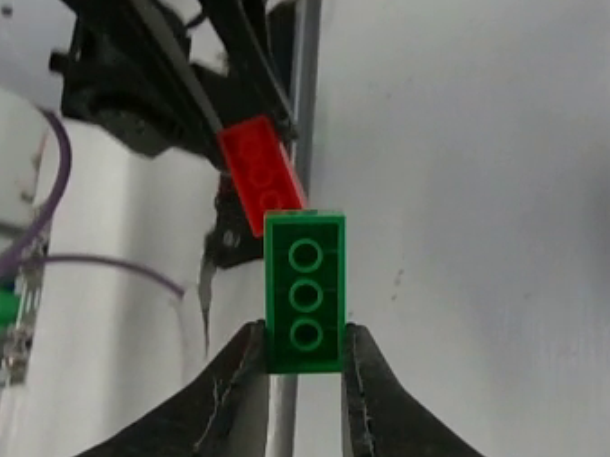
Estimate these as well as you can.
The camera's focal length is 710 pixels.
**Question:** Before I do anything, I need to know how wide the green brick at pixel (304, 241) is. Measure in mm.
**Answer:** 16 millimetres

**Question:** Tell me the actual length of the green brick at pixel (304, 241). Measure in mm.
**Answer:** 33 millimetres

**Question:** Where along the depth axis is the green brick at pixel (304, 241), counting from the camera (mm)?
**Answer:** 144 millimetres

